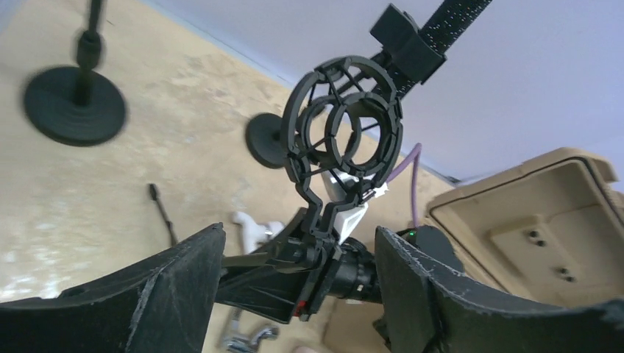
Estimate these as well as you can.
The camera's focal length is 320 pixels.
How far should you strafe to line up with the disc stand seen at (74, 103)? I need it in m. 0.294 left
What forward distance along the tool axis separates the fingertips from the disc stand seen at (74, 103)? I need it in m. Number only. 0.252
